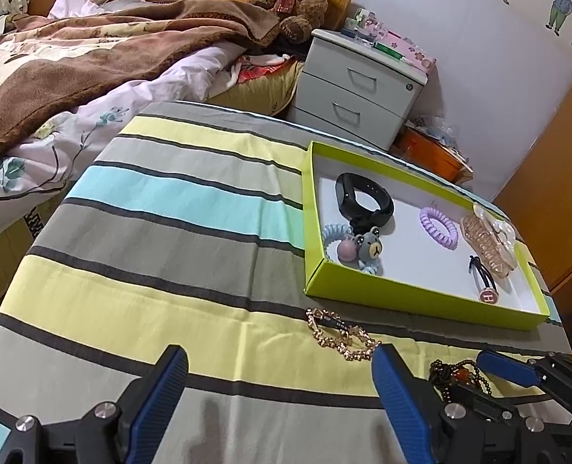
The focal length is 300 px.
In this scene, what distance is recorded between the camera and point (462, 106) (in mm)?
1153

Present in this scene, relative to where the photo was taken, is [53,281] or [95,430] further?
[53,281]

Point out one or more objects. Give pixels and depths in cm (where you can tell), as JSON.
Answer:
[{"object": "striped table", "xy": [165, 245], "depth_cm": 18.4}, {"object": "gold hair clip", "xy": [342, 336], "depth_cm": 17.5}, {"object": "brown blanket", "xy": [37, 78]}]

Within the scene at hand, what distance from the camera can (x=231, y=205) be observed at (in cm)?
22.9

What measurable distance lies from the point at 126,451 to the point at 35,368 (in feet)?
0.337

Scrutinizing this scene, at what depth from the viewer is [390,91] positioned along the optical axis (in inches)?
34.48

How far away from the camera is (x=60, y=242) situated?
0.521 feet

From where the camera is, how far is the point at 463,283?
0.250 meters

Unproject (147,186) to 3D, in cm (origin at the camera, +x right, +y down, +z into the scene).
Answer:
(-10.8, -3.8, 21.8)

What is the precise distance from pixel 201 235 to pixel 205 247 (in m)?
0.011

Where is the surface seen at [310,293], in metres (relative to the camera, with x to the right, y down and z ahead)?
(0.016, 0.039, 0.189)

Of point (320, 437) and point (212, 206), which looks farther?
point (212, 206)

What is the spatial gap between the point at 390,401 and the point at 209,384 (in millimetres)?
89

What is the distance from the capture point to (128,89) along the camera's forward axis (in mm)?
435

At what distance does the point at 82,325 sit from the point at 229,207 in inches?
5.29

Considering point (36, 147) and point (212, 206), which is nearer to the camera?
point (212, 206)

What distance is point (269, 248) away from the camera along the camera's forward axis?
0.685ft

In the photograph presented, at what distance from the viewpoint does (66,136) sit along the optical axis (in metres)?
0.340
